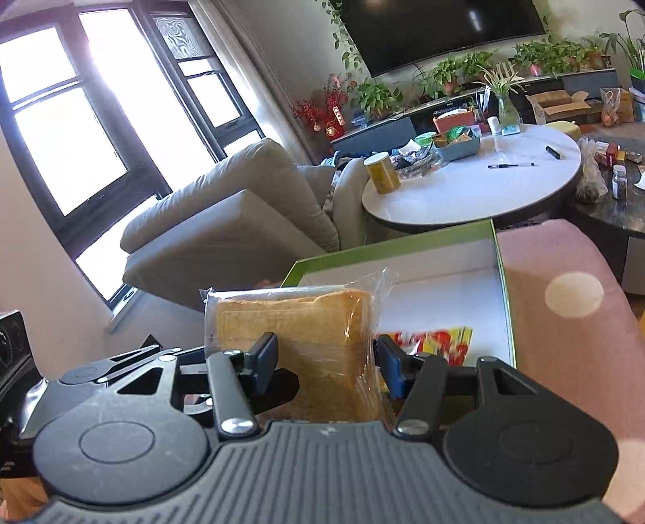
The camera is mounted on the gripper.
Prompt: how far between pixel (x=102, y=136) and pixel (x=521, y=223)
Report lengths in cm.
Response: 170.4cm.

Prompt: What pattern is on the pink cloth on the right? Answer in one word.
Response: dots

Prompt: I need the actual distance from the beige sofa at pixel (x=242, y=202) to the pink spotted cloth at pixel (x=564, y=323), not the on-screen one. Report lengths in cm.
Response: 52.4cm.

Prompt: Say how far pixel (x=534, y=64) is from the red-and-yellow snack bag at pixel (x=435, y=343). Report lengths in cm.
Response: 249.1cm.

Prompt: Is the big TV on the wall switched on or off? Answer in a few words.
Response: switched off

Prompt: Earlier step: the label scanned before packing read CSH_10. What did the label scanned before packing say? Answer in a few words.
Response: CSH_10

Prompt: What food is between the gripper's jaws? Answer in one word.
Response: bread

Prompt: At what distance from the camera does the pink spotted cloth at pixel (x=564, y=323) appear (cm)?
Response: 21.8cm.

